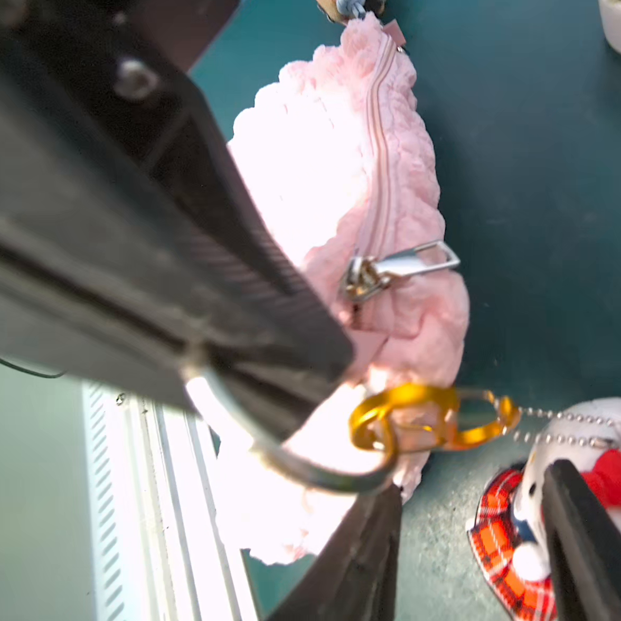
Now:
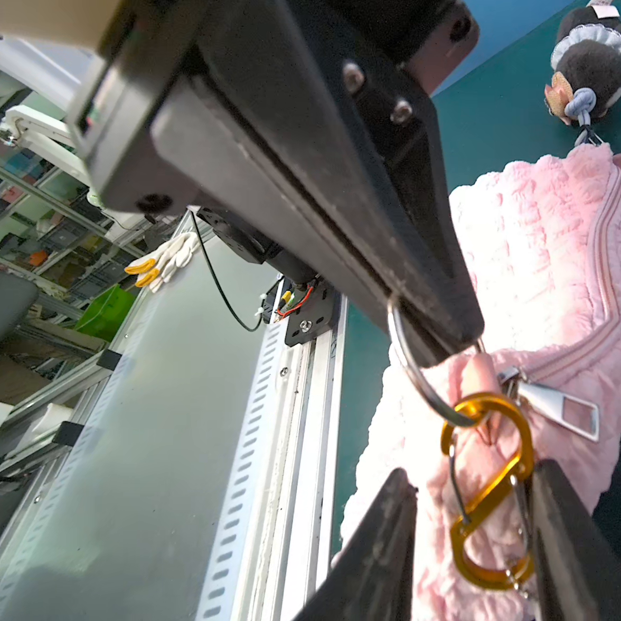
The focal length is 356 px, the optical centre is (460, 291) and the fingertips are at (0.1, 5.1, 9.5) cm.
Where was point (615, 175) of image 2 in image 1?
[385, 41]
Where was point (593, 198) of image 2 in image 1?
[367, 68]
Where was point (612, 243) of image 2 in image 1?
[383, 101]
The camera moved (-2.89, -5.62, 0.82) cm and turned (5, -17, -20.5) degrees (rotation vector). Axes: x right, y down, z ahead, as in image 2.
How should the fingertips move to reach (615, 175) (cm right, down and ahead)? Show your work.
Same point in image 1: (385, 41)
Lens distortion: small, but non-square pixels can throw off triangulation
Estimated depth ~ 23.2 cm
Right of the camera ~ 10.1 cm
Down from the camera ~ -7.0 cm
Offset = (right, down, depth) - fingertips = (10.1, -7.0, 23.2) - (0.1, 5.1, 9.5) = (10.0, -12.1, 13.7) cm
Would the fingertips close on that exact spot? no
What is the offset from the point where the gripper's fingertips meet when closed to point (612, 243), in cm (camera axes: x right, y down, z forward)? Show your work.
Same point in image 1: (383, 101)
Lens distortion: small, but non-square pixels can throw off triangulation
Estimated depth ~ 20.4 cm
Right of the camera ~ 8.7 cm
Down from the camera ~ -2.5 cm
Offset = (right, down, depth) - fingertips = (8.7, -2.5, 20.4) - (0.1, 5.1, 9.5) = (8.6, -7.6, 10.9) cm
Would the fingertips close on that exact spot? no
